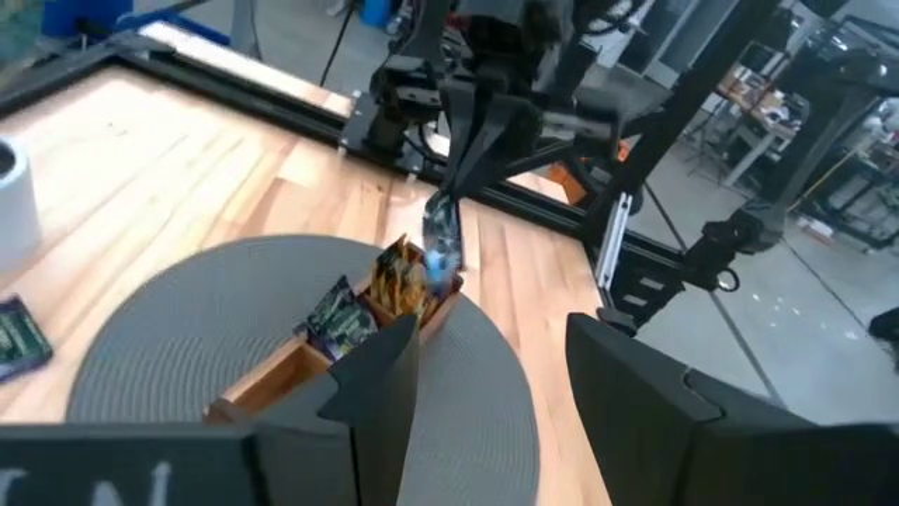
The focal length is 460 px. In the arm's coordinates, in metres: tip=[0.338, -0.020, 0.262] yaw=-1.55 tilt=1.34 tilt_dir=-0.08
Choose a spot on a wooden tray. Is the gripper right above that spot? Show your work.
Wooden tray: at (298, 363)
Where the gripper would land: below the picture
Error right in the picture ≈ -0.046 m
Error up in the picture ≈ 0.162 m
Picture right, in the arm's axes = (cos(yaw), sin(yaw)) = (cos(-1.55), sin(-1.55)) = (0.021, -1.000)
Picture up, in the arm's axes = (-sin(yaw), cos(yaw)) = (1.000, 0.021)
Move = error right · picture right + error up · picture up = -0.046 · (0.021, -1.000) + 0.162 · (1.000, 0.021) = (0.161, 0.049) m
Goal = tip + move = (0.338, -0.020) + (0.161, 0.049) = (0.499, 0.029) m
Length of the move = √(0.161² + 0.049²) = 0.168 m
Lined up (within 0.02 m)? 0.168 ≥ 0.02, so no
